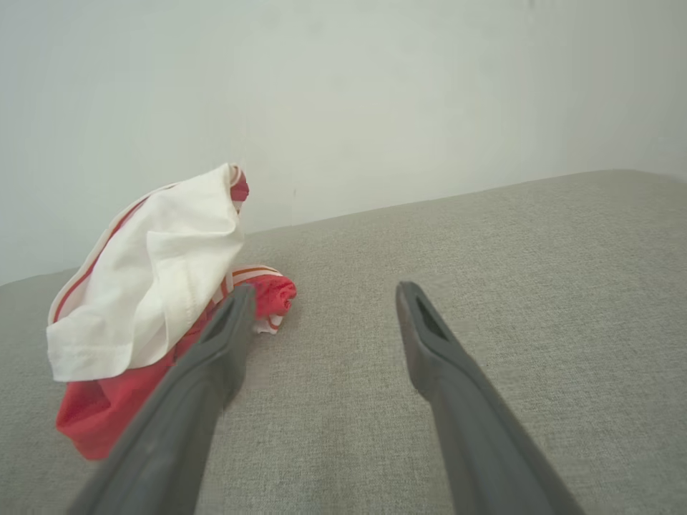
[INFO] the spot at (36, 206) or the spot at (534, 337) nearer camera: the spot at (534, 337)
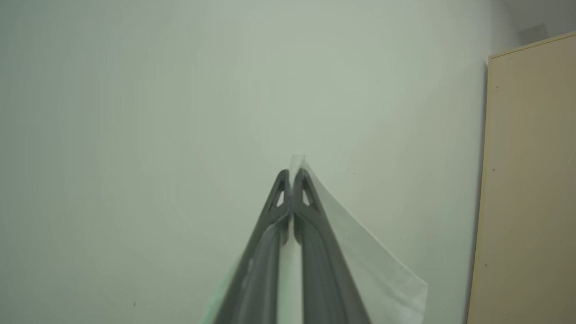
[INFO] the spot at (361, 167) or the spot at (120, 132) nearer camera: the spot at (120, 132)
